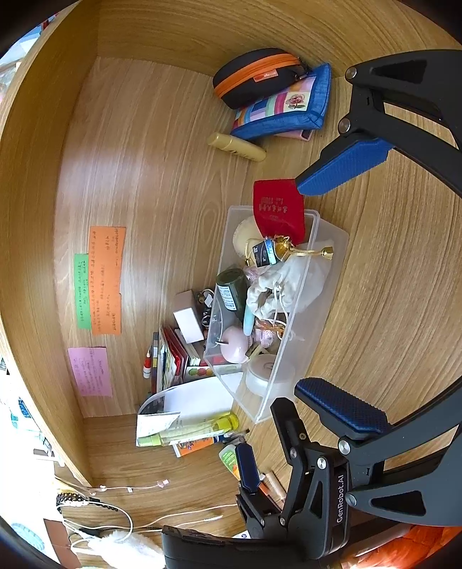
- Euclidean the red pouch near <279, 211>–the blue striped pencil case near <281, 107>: 16cm
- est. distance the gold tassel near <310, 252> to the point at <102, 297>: 35cm
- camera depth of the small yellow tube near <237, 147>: 31cm
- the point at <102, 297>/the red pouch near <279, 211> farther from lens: the point at <102, 297>
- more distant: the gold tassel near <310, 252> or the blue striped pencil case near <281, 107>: the blue striped pencil case
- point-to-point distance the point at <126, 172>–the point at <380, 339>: 42cm
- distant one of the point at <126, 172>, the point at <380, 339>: the point at <126, 172>
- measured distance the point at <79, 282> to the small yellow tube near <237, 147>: 35cm
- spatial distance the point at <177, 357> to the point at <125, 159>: 34cm
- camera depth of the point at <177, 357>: 34cm
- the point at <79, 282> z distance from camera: 31cm
